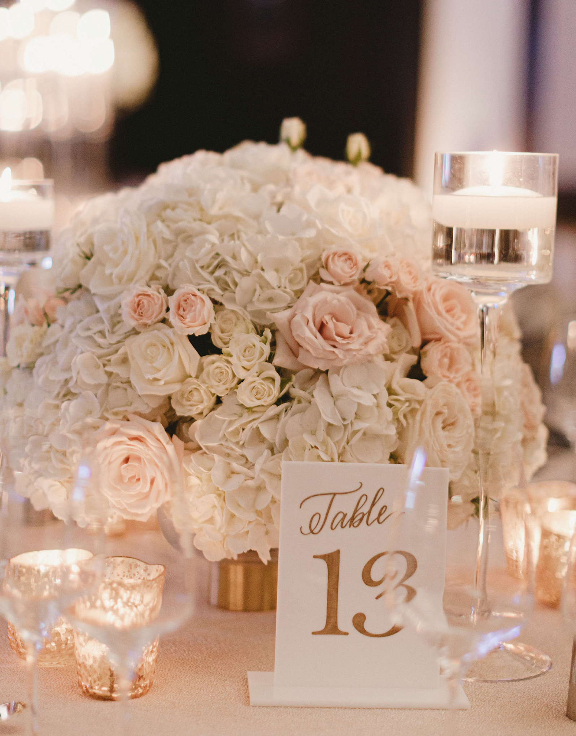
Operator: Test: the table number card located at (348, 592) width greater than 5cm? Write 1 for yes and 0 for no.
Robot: 1
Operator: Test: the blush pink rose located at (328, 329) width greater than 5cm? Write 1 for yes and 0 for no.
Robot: 1
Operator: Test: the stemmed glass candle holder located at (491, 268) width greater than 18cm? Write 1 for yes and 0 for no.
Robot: 0
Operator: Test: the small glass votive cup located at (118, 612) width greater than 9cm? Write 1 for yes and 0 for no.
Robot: 0
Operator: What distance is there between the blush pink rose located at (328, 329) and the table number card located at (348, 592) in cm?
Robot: 17.4cm
